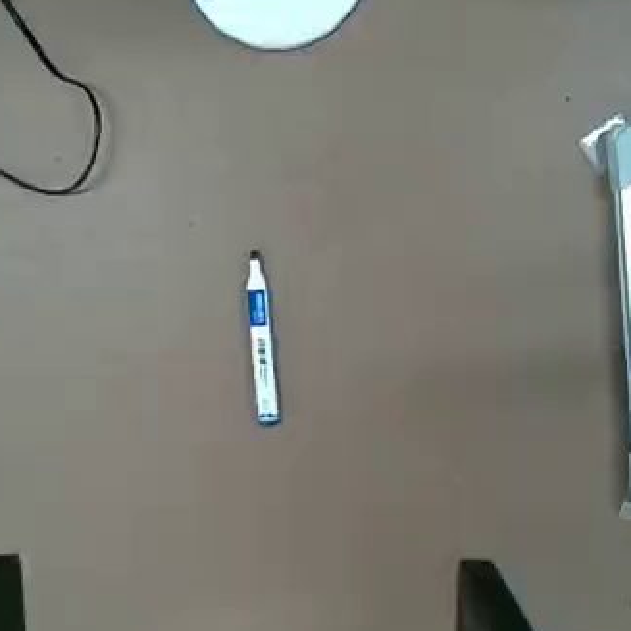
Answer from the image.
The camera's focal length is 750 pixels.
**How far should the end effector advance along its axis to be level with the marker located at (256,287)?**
42.8 cm

